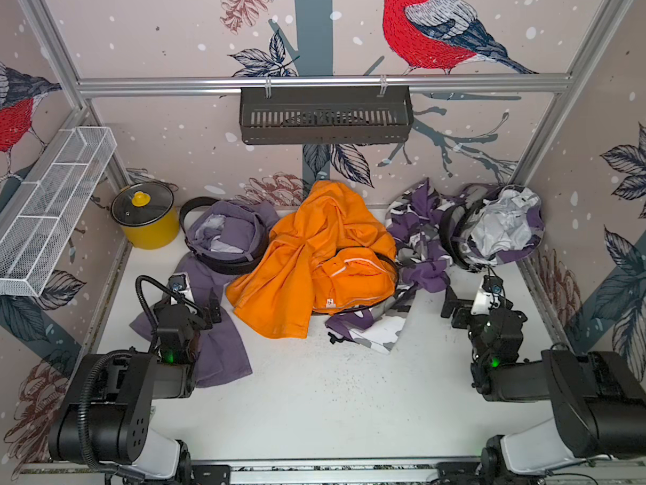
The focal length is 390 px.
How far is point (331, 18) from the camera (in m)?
0.870
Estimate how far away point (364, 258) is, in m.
1.042
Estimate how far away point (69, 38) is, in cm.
87.7
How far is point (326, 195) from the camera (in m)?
1.096
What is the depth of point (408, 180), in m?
1.203
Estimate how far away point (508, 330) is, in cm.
69.9
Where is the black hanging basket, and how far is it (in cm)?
(283, 116), 108.2 cm
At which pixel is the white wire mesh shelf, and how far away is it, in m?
(42, 214), 0.791 m
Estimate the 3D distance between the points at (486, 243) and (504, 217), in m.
0.143
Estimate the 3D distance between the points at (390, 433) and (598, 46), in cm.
96.0
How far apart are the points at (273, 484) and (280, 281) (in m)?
0.442
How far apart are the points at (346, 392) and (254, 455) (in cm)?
23.4
